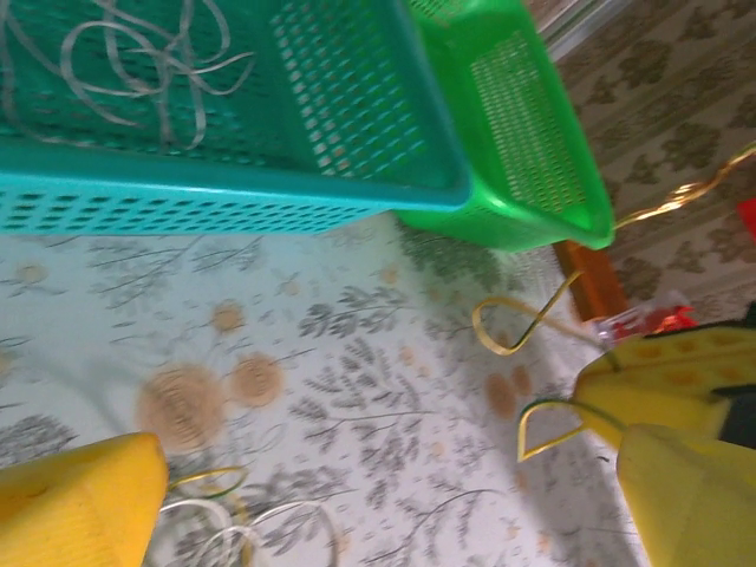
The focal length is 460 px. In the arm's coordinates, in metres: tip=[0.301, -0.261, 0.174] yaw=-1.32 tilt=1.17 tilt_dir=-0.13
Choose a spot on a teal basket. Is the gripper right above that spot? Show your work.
Teal basket: pixel (334, 136)
Where the gripper would land: (150, 519)
Gap right in the image ≈ 0.050 m
Gap up in the image ≈ 0.241 m
Image right, in the arm's axes = (cos(yaw), sin(yaw)) = (cos(-1.32), sin(-1.32)) = (0.248, -0.969)
Image up, in the arm's axes = (-sin(yaw), cos(yaw)) = (0.969, 0.248)
Move = gap right × image right + gap up × image up = 0.050 × (0.248, -0.969) + 0.241 × (0.969, 0.248) = (0.246, 0.011) m
New position = tip + move = (0.301, -0.261) + (0.246, 0.011) = (0.547, -0.250) m
Length of the move = √(0.246² + 0.011²) = 0.246 m
Lined up (within 0.02 m)? 0.246 ≥ 0.02, so no
